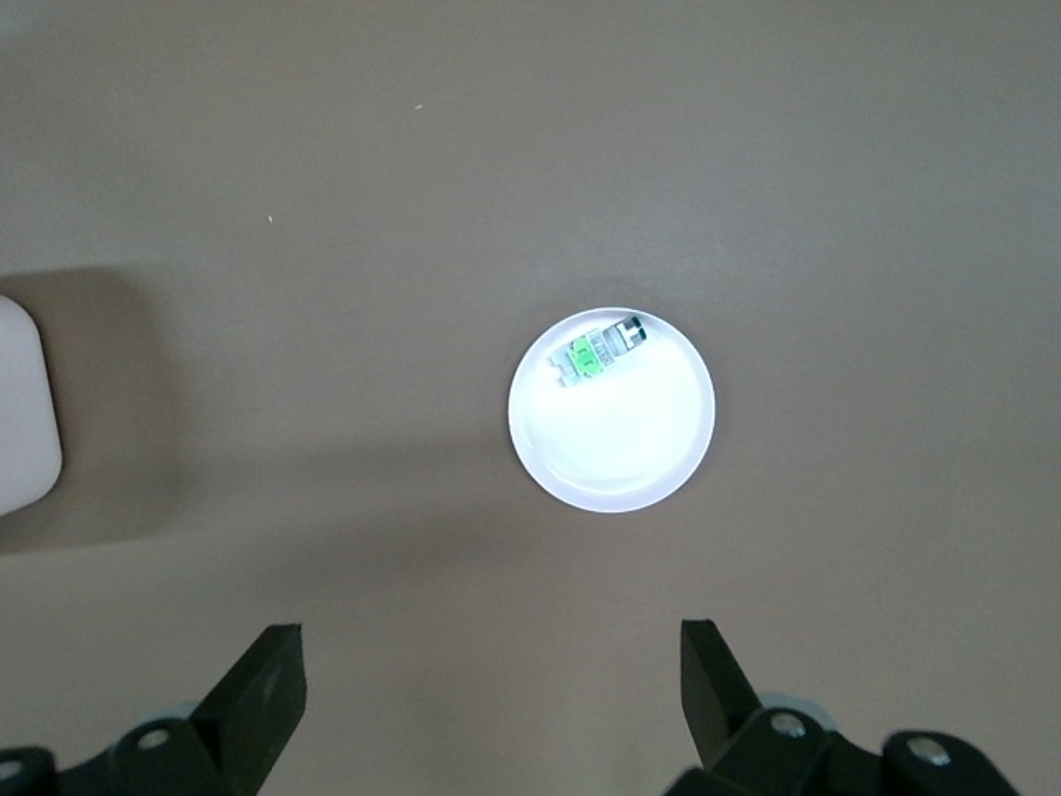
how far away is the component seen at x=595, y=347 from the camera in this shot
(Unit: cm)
56 centimetres
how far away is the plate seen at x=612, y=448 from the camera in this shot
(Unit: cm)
59 centimetres
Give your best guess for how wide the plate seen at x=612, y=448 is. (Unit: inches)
7 inches
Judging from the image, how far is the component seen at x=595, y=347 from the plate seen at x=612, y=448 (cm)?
10 centimetres
